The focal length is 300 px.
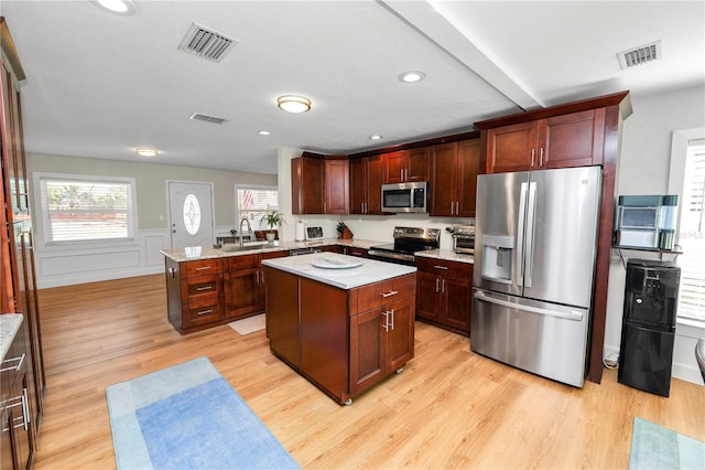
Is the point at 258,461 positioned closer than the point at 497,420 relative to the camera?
Yes

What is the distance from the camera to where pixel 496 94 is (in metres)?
2.58

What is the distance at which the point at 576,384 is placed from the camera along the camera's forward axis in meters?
2.38

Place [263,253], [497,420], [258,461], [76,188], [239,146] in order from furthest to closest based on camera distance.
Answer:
[76,188], [239,146], [263,253], [497,420], [258,461]

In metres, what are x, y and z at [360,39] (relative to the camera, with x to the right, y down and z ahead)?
(0.05, -1.15, 1.77)

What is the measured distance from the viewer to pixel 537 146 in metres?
2.57

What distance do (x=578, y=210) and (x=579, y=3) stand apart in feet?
4.59

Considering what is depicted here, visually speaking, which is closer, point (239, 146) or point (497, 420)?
point (497, 420)

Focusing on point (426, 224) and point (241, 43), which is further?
point (426, 224)

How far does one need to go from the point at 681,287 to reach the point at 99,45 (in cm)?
458

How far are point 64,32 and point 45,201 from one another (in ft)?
17.4

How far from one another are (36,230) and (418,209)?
6509mm

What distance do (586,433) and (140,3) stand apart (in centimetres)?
349

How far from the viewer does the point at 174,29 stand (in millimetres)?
1670

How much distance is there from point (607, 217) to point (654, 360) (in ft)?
3.65

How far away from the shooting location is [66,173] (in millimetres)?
5484

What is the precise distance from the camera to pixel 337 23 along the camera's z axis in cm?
163

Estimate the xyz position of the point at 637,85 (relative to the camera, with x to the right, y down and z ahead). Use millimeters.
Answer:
(2225, -1166, 2355)

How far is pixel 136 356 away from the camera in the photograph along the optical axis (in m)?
2.86

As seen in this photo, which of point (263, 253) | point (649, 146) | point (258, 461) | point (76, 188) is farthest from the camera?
point (76, 188)

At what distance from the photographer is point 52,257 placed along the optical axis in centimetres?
538

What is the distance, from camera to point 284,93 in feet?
8.50

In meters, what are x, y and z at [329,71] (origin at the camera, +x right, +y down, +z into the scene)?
(-0.16, -1.18, 2.18)
